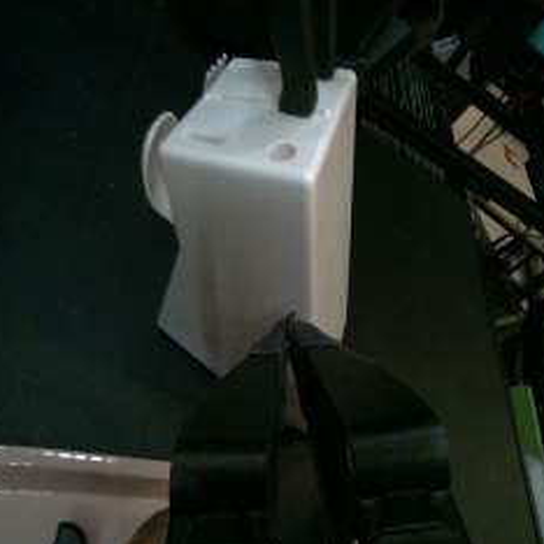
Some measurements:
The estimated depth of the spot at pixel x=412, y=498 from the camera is 0.069 m.
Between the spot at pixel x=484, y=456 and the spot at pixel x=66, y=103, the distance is 0.378 m.
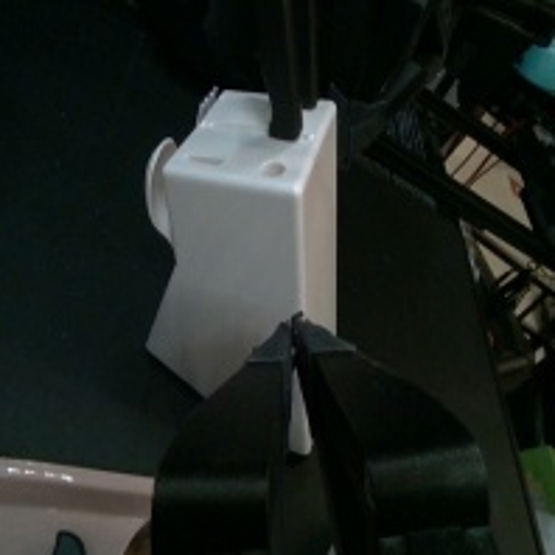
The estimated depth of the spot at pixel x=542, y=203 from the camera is 0.629 m.
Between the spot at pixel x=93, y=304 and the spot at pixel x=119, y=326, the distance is 0.018 m.
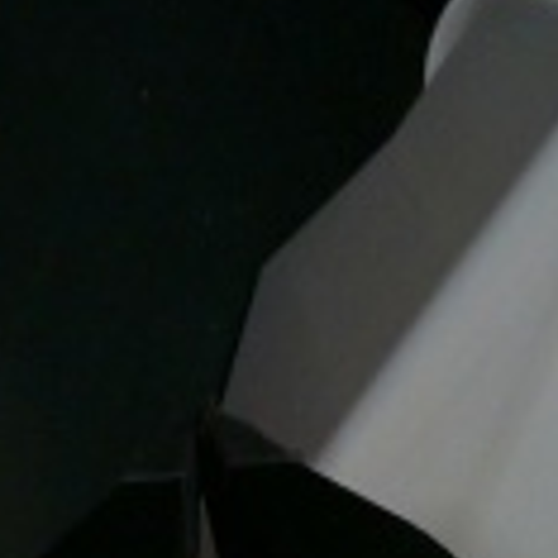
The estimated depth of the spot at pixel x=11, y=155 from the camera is 0.209 m.
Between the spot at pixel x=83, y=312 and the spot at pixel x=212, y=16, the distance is 0.103 m.
